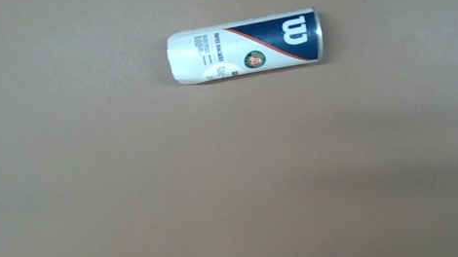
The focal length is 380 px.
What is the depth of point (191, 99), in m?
0.59
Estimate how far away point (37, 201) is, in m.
0.63
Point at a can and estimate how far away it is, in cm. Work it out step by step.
Pixel: (286, 39)
Edges: (168, 61), (321, 33)
Apparent span = sqrt((321 - 168)^2 + (61 - 33)^2) = 156 px
Actual span: about 21.1 cm
Distance = focal length * actual span / apparent span = 380 * 21.1 / 156 = 51.4 cm
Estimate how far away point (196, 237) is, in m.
0.64
